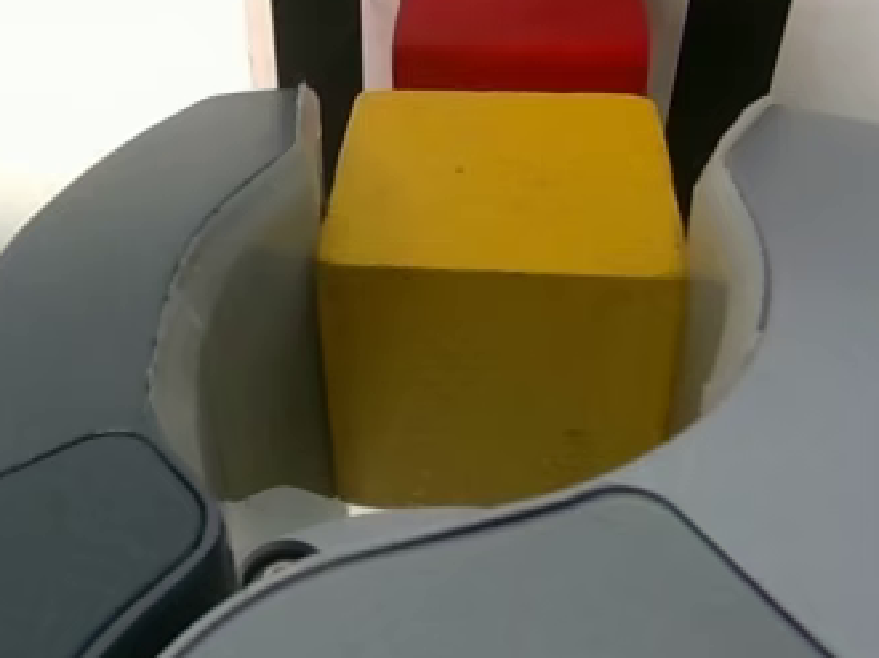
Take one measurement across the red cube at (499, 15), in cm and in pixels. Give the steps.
Physical span ~ 4.0 cm
Edges: (398, 15), (648, 15)
Apparent span = 648 - 398 = 250 px
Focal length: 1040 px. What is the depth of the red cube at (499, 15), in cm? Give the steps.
Depth = focal length * physical span / apparent span = 1040 * 4.0 / 250 = 16.6 cm
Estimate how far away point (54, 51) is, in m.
0.22
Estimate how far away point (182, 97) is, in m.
0.22
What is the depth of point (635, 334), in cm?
10.6
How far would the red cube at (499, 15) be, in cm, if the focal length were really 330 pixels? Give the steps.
Depth = focal length * physical span / apparent span = 330 * 4.0 / 250 = 5.3 cm
